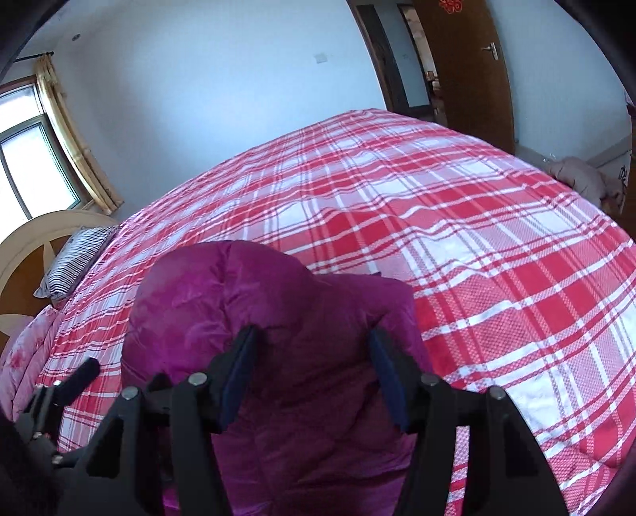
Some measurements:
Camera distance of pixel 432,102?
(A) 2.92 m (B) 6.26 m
(A) 2.92 m
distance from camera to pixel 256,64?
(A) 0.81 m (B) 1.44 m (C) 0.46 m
(B) 1.44 m
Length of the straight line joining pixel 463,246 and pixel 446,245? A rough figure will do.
0.02 m
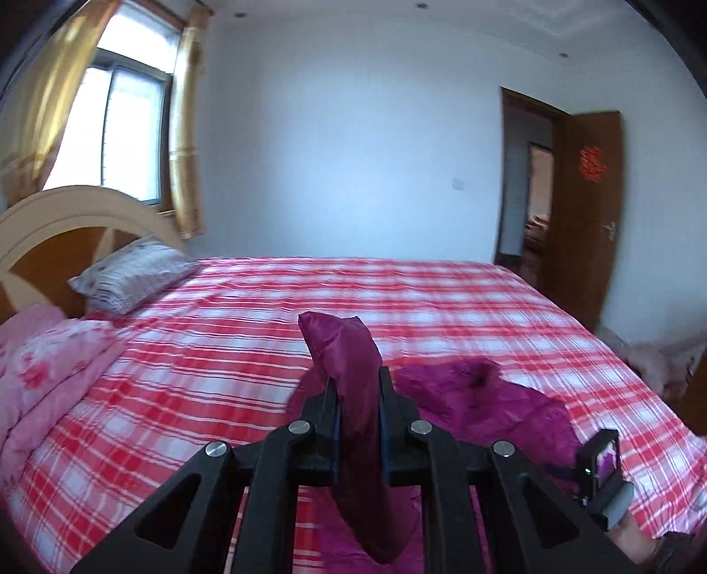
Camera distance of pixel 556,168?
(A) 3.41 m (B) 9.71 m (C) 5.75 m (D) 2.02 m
(D) 2.02 m
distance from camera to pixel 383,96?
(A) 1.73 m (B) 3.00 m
(A) 1.73 m
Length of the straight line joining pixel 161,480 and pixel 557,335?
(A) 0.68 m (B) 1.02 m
(B) 1.02 m
